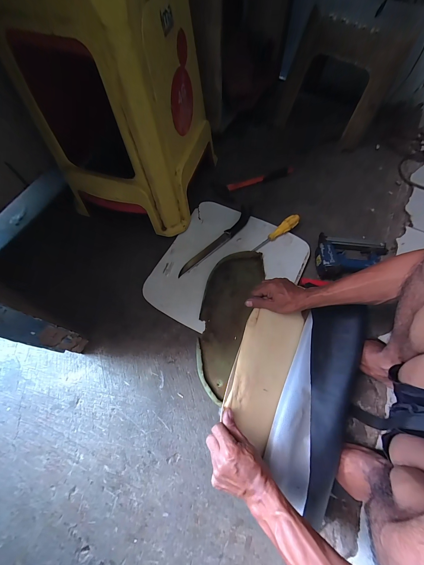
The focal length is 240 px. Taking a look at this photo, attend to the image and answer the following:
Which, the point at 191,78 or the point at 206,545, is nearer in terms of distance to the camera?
the point at 206,545

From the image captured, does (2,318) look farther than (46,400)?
No

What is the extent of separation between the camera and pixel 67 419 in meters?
0.520

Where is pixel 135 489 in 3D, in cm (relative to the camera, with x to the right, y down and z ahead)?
(-15.7, 42.6, 46.8)

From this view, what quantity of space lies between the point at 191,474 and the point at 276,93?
3.969ft

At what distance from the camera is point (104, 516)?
1.473ft

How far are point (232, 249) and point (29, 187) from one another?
654mm

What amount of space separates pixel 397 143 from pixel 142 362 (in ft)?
3.866

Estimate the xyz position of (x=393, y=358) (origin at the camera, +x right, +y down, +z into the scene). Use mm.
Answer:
(345, 148, 450)

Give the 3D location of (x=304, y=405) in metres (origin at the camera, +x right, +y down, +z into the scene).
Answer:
(0.191, 0.259, 0.488)

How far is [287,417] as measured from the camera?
1.513 ft

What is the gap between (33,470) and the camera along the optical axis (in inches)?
18.80

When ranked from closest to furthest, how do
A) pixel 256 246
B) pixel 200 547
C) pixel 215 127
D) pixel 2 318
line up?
1. pixel 2 318
2. pixel 200 547
3. pixel 256 246
4. pixel 215 127

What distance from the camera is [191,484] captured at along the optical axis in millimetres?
471

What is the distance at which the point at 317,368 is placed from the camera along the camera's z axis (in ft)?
1.684

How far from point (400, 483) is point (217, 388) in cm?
35.5

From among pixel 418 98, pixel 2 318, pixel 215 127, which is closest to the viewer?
pixel 2 318

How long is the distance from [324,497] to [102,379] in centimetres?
51.1

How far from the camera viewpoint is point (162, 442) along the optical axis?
1.649 ft

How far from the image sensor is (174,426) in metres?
0.515

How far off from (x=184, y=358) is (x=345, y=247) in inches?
21.62

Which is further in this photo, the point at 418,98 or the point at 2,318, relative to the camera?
the point at 418,98

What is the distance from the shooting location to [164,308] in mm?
617
